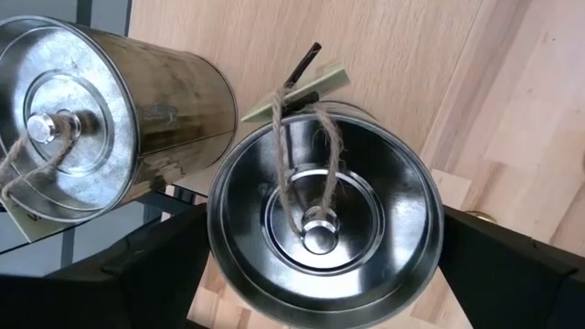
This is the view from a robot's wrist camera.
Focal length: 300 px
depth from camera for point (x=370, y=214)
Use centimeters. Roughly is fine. 9 cm
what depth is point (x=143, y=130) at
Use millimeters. 104 mm
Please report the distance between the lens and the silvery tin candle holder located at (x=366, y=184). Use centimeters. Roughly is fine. 9 cm
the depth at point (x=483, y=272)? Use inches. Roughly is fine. 3 in
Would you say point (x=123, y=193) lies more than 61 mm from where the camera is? yes
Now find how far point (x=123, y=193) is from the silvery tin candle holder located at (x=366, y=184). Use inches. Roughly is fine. 3 in
